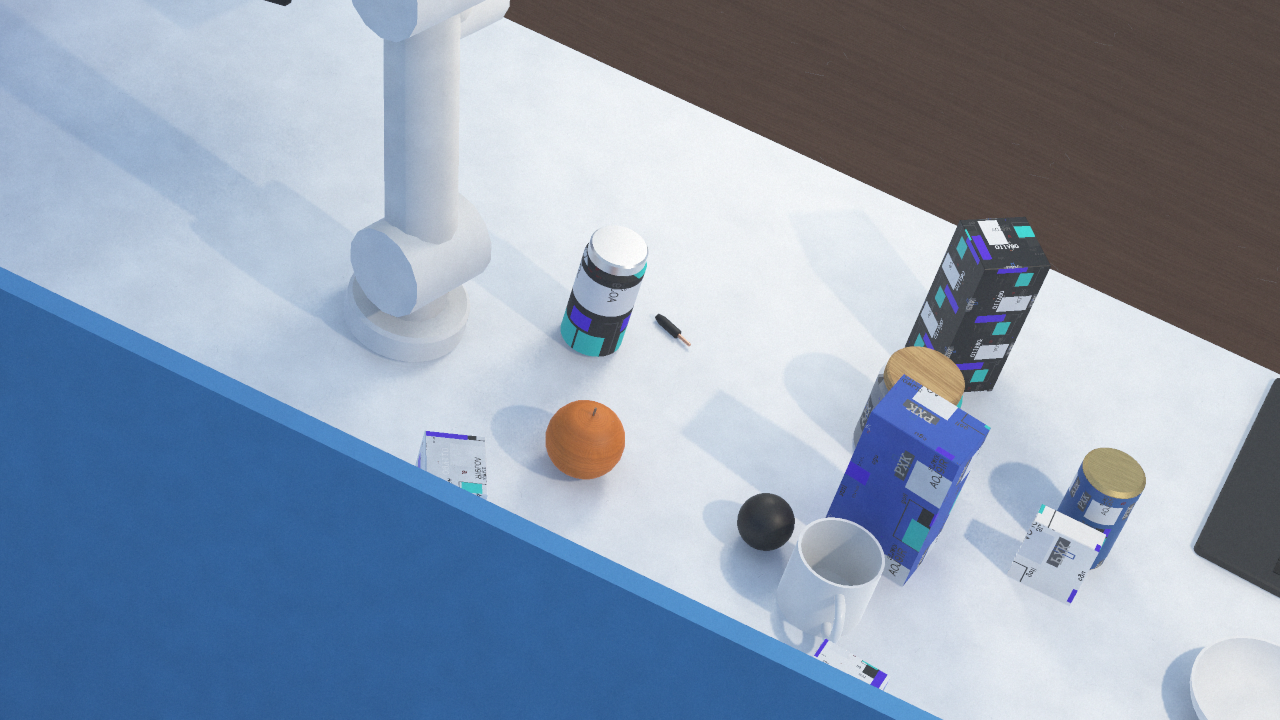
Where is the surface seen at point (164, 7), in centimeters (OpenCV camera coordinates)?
(-52.2, -38.7, 324.8)

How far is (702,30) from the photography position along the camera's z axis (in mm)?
4517

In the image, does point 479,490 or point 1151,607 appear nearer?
point 479,490

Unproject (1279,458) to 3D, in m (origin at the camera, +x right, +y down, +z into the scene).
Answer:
(0.682, 0.105, 3.157)

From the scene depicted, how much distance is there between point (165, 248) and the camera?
3001 mm

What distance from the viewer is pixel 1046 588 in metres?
2.96

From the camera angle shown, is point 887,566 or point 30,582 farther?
point 887,566

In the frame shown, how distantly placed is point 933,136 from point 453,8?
1.84 m

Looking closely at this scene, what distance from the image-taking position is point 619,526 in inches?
113.78

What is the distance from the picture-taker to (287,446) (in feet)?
7.40

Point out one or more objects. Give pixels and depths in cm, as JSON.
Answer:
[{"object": "plug", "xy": [671, 328], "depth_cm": 308.0}]

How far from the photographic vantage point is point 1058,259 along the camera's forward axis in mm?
4349

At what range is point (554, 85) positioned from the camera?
331.2 centimetres

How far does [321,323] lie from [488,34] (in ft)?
1.69

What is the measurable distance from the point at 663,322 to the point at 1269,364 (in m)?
1.51

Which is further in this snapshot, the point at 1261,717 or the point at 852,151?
the point at 852,151

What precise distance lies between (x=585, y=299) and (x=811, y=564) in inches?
13.88

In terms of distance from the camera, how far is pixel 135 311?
115.48 inches
